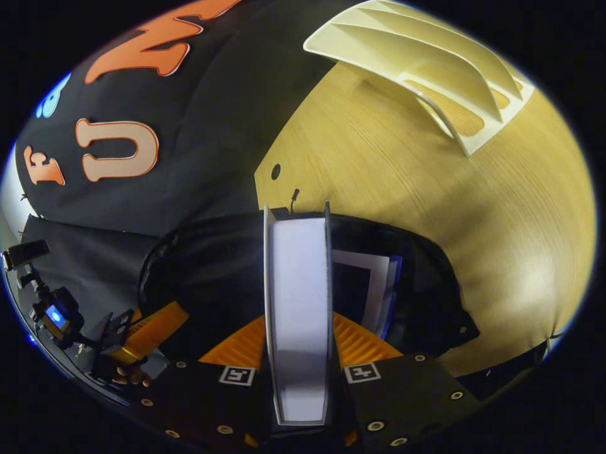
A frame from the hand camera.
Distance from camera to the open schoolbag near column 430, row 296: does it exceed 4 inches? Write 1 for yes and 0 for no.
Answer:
1
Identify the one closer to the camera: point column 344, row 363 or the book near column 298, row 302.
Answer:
point column 344, row 363
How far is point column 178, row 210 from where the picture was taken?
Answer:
29.0 inches
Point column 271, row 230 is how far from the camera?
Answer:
5.3 inches
